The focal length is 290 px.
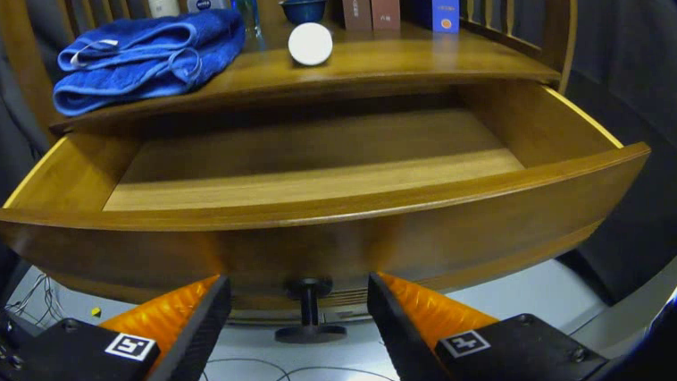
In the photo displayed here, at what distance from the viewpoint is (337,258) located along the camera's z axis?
136 millimetres

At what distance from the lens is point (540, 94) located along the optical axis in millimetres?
225

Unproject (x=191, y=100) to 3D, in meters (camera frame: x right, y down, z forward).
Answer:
(-0.113, -0.079, 0.196)

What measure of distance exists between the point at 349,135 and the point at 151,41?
0.817 feet

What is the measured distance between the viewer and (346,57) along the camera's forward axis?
23.9 cm

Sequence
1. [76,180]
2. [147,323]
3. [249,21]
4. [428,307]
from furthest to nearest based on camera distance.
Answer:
[249,21] > [76,180] > [428,307] > [147,323]

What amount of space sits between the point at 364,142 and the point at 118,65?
0.275 meters

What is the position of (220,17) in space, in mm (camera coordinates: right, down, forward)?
(-114, -197, 225)

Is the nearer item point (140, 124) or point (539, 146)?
point (539, 146)

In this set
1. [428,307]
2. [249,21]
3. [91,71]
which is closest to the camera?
[428,307]

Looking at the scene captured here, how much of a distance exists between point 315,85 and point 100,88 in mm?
192

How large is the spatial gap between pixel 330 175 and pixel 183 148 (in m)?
0.202

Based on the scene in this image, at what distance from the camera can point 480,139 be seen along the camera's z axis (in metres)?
0.330

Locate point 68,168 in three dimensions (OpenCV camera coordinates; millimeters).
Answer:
(-270, -16, 201)

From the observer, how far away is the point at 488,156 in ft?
1.011

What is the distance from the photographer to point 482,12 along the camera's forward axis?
29.1 cm

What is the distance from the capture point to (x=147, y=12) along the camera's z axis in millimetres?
322

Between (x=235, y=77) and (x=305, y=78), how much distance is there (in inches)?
2.51

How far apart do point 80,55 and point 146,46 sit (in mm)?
73

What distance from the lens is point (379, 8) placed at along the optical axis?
0.311 m

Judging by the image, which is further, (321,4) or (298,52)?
(321,4)

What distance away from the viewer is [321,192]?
28.2 cm

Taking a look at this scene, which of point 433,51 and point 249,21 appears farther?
point 249,21
